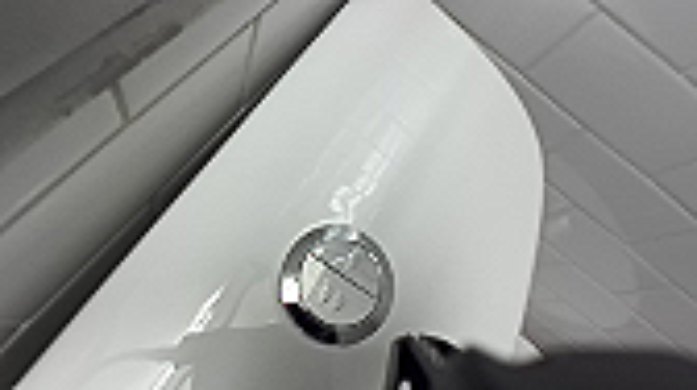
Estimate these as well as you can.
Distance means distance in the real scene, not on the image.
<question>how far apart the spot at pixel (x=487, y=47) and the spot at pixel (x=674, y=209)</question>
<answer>roughly 24.0cm</answer>
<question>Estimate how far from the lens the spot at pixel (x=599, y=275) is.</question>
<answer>roughly 47.9cm</answer>
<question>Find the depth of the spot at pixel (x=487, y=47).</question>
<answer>roughly 33.9cm</answer>
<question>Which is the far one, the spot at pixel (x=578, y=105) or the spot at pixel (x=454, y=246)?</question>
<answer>the spot at pixel (x=578, y=105)</answer>
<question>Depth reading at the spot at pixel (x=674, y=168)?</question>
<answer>roughly 32.8cm</answer>
